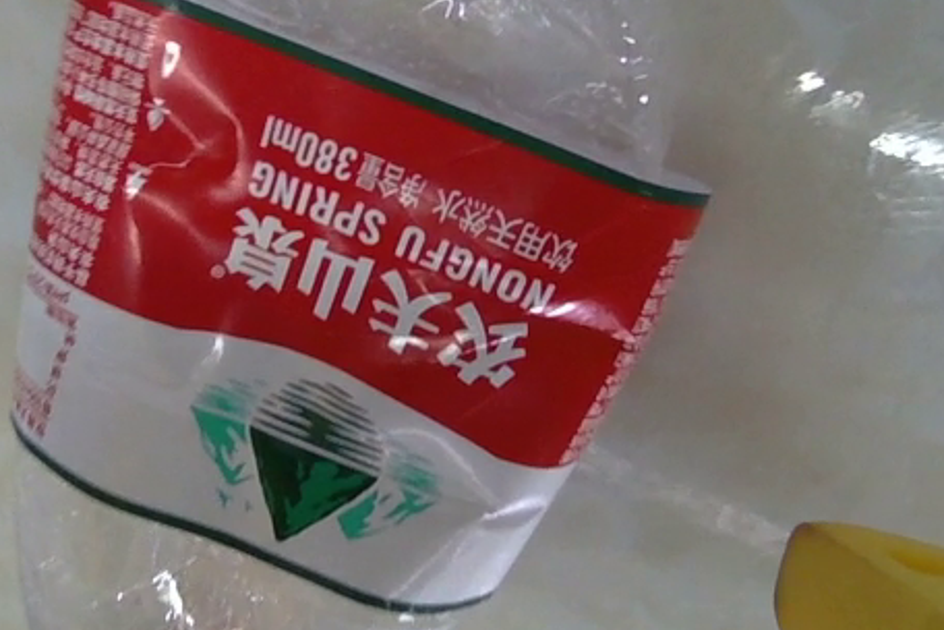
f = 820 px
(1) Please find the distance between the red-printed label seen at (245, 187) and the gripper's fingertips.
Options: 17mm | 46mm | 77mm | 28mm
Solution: 46mm
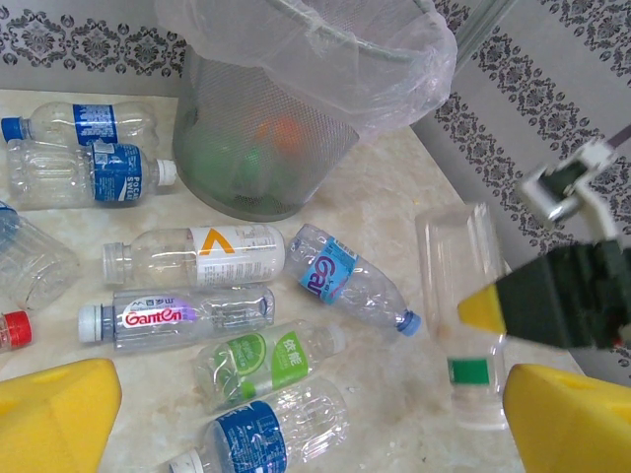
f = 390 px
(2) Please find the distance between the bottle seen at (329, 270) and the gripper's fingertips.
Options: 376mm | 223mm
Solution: 376mm
